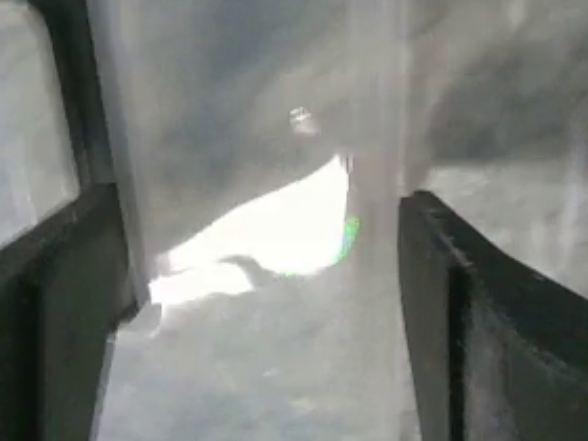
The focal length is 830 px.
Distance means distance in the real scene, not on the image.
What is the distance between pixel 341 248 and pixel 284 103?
0.035 metres

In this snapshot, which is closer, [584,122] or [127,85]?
[584,122]

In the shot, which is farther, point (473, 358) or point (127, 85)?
point (127, 85)

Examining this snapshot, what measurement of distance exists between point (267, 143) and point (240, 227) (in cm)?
2.4

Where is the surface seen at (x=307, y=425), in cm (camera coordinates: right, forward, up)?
(0.3, 21.5, -5.0)

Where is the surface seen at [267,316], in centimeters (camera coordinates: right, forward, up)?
(-0.6, 19.8, -2.2)

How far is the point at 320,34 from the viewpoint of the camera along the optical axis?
151 millimetres

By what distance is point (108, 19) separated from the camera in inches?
6.51

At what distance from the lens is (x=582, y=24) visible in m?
0.134

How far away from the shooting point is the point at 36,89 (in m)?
0.183

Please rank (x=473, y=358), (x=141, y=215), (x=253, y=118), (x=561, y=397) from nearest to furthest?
(x=561, y=397), (x=473, y=358), (x=253, y=118), (x=141, y=215)

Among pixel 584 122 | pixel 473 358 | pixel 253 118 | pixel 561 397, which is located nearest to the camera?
pixel 561 397

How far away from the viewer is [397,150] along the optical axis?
0.160 meters

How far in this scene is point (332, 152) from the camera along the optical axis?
0.166 meters

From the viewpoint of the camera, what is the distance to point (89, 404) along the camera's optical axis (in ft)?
0.420

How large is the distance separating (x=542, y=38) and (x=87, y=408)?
0.094 metres

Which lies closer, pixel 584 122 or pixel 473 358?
pixel 473 358

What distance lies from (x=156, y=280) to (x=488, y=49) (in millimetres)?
102

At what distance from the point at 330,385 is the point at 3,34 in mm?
111

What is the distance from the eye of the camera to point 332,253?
7.12 inches

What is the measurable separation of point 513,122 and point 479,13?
0.072 ft

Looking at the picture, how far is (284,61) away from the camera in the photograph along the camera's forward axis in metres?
0.157

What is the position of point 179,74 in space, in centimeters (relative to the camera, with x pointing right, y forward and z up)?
(-2.3, 16.7, 3.0)
